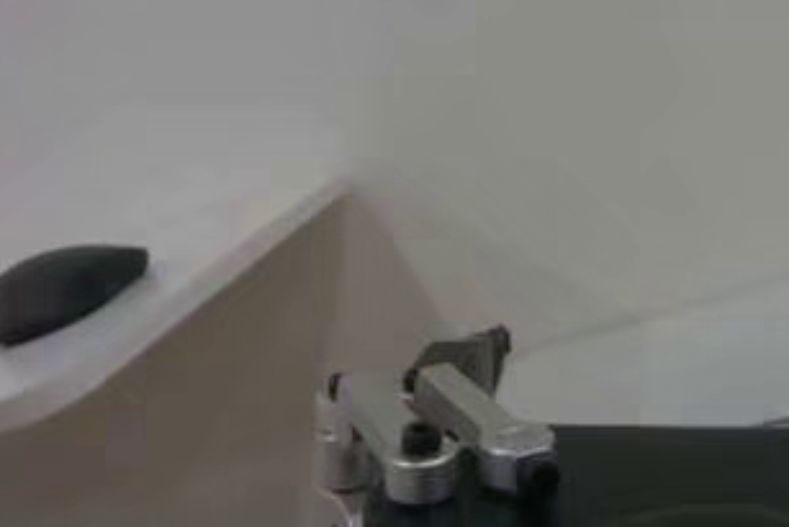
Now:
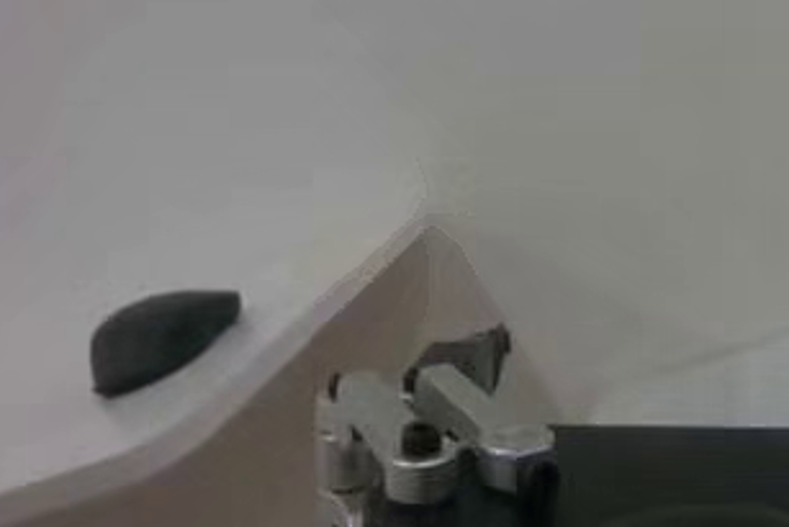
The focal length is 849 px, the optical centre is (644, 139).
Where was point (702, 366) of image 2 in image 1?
[610, 331]
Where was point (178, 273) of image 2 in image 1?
[91, 229]
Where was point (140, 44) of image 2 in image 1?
out of view
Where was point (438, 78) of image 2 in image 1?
[357, 43]
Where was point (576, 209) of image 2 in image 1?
[492, 176]
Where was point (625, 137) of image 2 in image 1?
[541, 108]
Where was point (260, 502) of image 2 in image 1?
[173, 458]
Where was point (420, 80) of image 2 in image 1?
[338, 45]
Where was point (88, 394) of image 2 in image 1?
out of view
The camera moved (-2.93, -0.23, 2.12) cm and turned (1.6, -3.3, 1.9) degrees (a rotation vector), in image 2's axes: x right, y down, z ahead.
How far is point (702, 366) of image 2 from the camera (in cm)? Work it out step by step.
In image 1: (610, 331)
Lens distortion: small
Without the rotation = (610, 331) rotated by (-1.6, 3.3, -1.9) degrees = (666, 356)
Disparity in x = 666 - 702 = -36 px
Pixels from centre = 666 - 644 = 22 px
Depth = (focal length * move right - pixels from centre * move ahead) / disparity = (849 * (-2.93) - 22 * 2.12) / (-36) = (-2487.57 - 46.64) / (-36) = -2534.21 / (-36) = 70.4 cm
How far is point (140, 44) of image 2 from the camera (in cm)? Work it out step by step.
In image 1: out of view, so can't triangulate
Depth by eye ≈ 67.6 cm
